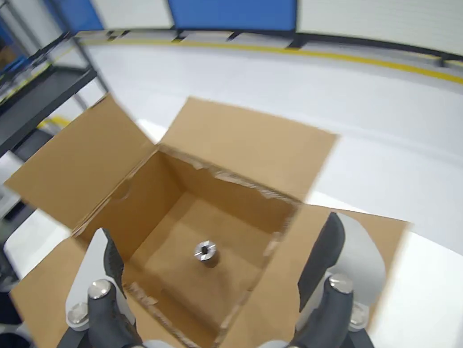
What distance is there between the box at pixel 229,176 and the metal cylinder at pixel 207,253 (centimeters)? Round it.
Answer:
16 cm
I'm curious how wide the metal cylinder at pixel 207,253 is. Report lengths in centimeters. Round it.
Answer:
5 cm
